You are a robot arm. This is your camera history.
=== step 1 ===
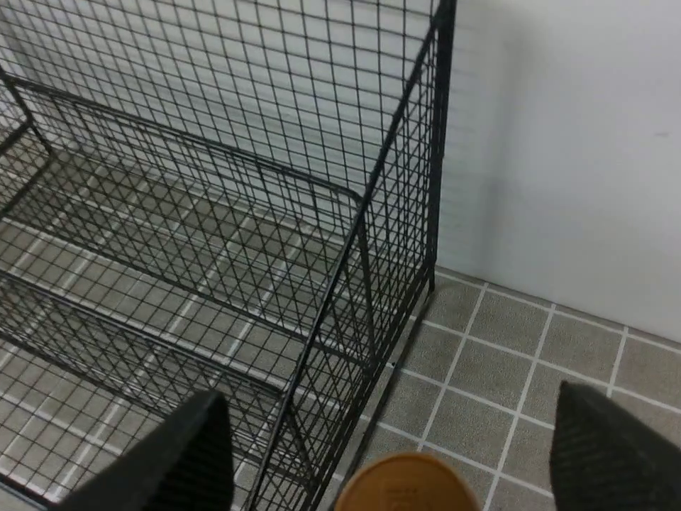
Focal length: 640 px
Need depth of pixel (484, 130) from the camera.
35.0 cm
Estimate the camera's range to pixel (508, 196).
38.2 cm
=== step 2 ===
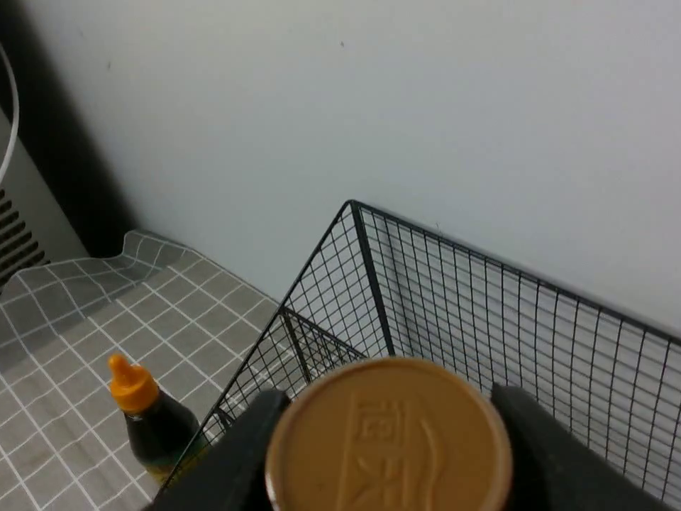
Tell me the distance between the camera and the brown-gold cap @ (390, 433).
8.9 cm
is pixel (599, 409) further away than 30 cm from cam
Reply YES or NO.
YES
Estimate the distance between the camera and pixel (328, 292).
65.2 cm
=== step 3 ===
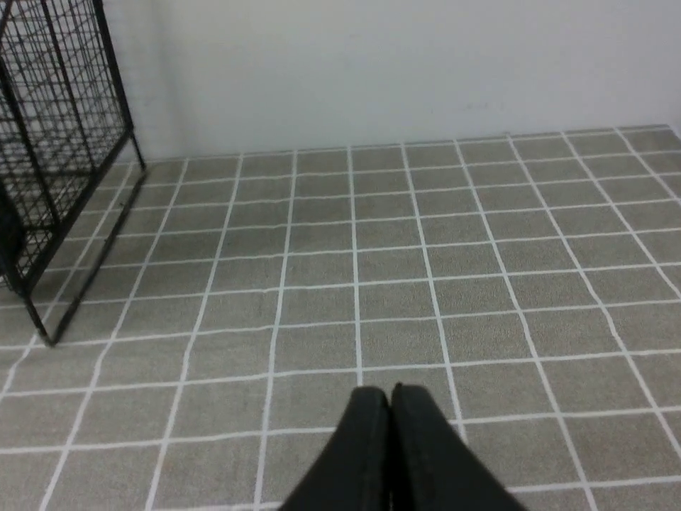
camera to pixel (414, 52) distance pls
53.9 cm
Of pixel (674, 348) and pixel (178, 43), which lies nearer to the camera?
pixel (674, 348)
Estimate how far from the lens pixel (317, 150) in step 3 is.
58.8 cm
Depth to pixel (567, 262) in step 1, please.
40.8 cm
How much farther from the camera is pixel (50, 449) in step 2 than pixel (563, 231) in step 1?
30.3 cm
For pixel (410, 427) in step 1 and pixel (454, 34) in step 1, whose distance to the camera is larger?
pixel (410, 427) in step 1
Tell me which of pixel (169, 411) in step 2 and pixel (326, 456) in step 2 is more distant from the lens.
pixel (169, 411) in step 2
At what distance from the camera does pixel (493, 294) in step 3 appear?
40.6 cm
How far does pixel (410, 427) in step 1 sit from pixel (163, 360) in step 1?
17.6 cm
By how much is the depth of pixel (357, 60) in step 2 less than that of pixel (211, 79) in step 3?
13.5 cm
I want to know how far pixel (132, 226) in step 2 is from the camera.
101.0 cm
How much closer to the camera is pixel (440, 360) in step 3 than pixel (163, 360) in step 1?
9.0 cm
